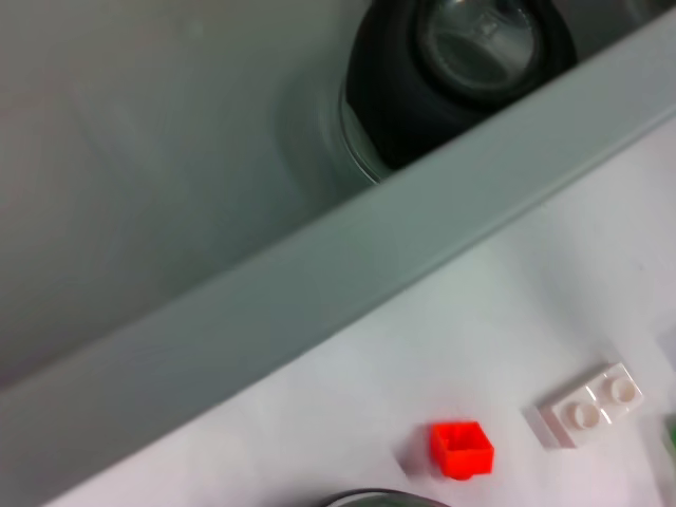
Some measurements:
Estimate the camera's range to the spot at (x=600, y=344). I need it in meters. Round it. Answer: 0.23 m
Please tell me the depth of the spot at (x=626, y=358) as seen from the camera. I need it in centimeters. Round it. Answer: 23 cm
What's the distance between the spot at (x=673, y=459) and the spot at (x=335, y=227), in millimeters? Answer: 211 mm
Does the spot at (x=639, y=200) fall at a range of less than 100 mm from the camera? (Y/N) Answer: N
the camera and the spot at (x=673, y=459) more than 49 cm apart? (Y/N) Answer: N
